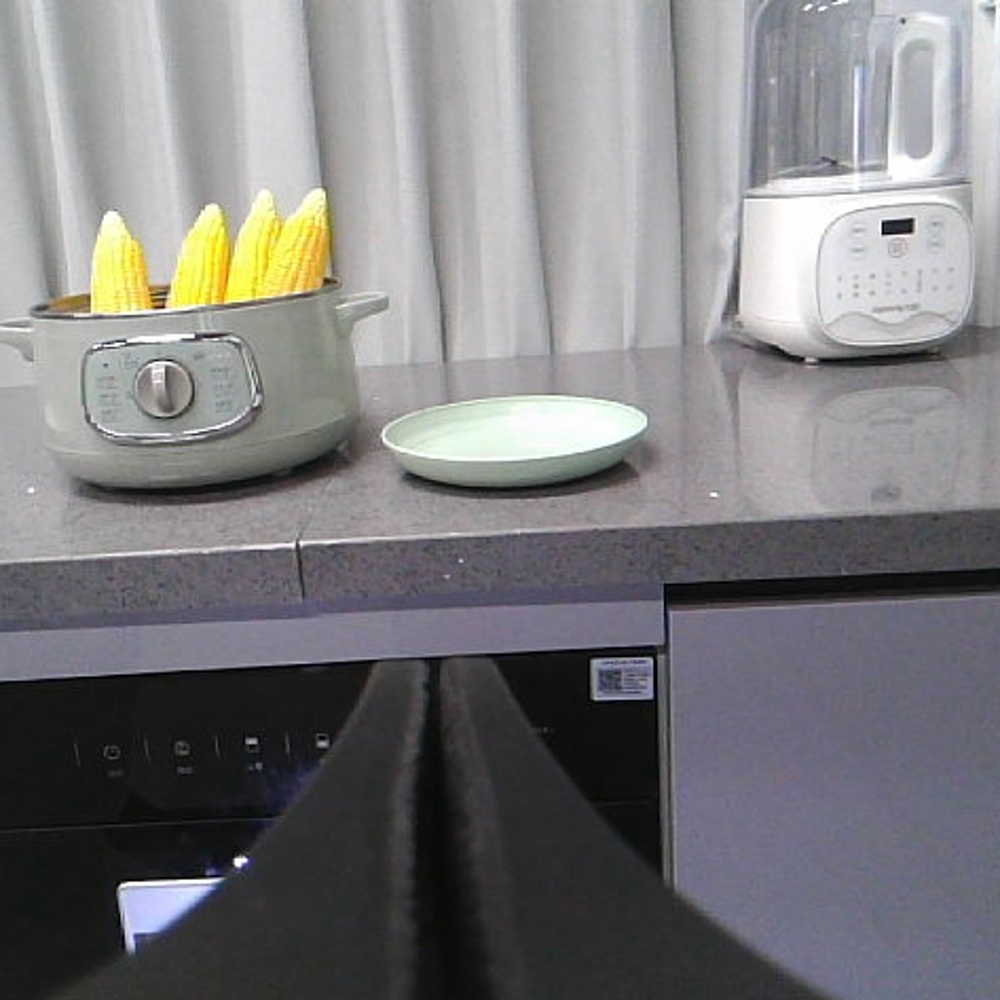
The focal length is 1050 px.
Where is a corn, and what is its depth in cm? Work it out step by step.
Pixel: (119, 254)
Edges: (91, 262), (144, 262)
Span in the image = 144 - 91 = 53 px
Physical span ~ 4.1 cm
Distance = focal length * physical span / span in the image = 1050 * 4.1 / 53 = 81.2 cm
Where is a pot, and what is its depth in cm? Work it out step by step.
Pixel: (189, 396)
Edges: (189, 307), (200, 482)
Span in the image = sqrt((200 - 189)**2 + (482 - 307)**2) = 175 px
Physical span ~ 12.2 cm
Distance = focal length * physical span / span in the image = 1050 * 12.2 / 175 = 73.2 cm
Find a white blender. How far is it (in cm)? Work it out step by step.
Pixel: (855, 210)
Edges: (747, 179), (967, 179)
Span in the image = 967 - 747 = 220 px
Physical span ~ 22.6 cm
Distance = focal length * physical span / span in the image = 1050 * 22.6 / 220 = 107.9 cm
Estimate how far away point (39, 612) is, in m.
0.663
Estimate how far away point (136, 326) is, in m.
0.708
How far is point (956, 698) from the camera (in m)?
0.667
